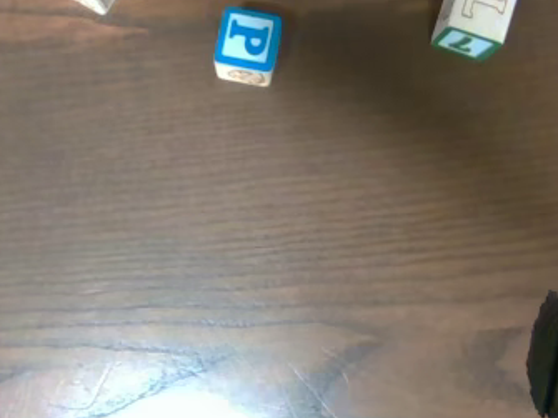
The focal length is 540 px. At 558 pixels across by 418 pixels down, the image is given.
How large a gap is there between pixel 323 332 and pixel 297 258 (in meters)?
0.042

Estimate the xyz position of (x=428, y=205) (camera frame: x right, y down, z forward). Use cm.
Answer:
(8.2, -0.2, 30.3)

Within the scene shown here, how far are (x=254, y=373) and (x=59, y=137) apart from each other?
16.8 centimetres

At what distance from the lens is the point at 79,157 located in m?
0.293

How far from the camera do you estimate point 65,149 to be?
0.961ft

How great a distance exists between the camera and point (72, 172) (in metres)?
0.293

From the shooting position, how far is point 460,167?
305mm

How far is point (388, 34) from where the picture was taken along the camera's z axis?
0.306 m

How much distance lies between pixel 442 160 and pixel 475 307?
8.2 cm

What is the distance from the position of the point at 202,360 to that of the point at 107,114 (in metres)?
0.145

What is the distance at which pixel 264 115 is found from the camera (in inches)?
11.81

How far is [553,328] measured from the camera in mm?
95

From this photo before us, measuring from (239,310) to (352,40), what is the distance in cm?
16.3

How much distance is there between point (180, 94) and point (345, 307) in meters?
0.148

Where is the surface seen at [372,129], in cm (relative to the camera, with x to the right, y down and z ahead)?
(5.2, -4.5, 30.3)

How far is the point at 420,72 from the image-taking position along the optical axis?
1.003 ft

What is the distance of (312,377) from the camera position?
0.972 ft

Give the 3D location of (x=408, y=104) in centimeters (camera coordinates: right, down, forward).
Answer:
(7.2, -5.9, 30.5)
